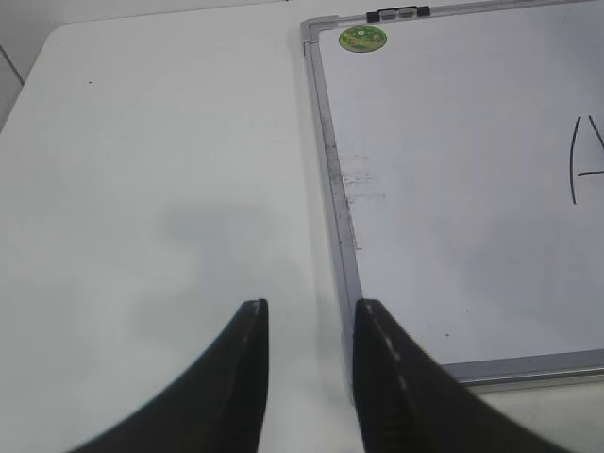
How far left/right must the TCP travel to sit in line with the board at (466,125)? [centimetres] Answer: 15.1 cm right.
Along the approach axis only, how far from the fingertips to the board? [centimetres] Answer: 34.5 cm.
